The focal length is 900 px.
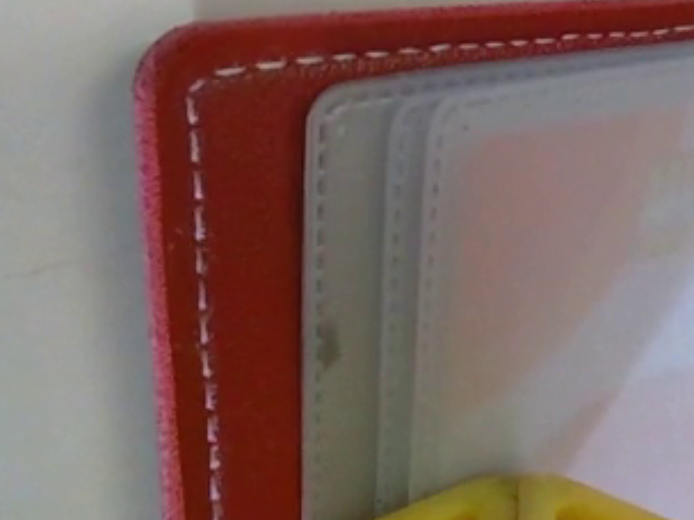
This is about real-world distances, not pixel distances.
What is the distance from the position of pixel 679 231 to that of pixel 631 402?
20 millimetres

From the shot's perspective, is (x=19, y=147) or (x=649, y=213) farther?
(x=649, y=213)

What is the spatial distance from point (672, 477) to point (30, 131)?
0.082 metres

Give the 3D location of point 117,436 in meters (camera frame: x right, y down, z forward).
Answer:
(-0.018, 0.014, 0.078)

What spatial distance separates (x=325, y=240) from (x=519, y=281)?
20mm

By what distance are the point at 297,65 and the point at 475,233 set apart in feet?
0.071

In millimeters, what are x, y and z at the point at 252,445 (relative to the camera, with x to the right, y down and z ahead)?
(-7, 15, 77)

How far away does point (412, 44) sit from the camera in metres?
0.071

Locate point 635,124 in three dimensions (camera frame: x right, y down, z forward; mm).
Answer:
(27, -13, 81)

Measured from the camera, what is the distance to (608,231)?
0.084 metres

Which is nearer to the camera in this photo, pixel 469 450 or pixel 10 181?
pixel 10 181

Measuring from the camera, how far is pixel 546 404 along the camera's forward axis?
0.090 metres

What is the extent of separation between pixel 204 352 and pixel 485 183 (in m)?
0.026

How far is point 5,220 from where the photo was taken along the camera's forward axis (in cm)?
6.7

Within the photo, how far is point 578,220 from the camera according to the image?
0.268 ft

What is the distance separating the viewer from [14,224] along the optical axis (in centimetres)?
6.7

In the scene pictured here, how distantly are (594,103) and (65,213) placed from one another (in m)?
0.044

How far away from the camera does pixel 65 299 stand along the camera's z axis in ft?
0.234

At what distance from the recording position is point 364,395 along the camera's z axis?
8.0 cm

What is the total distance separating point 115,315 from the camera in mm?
74
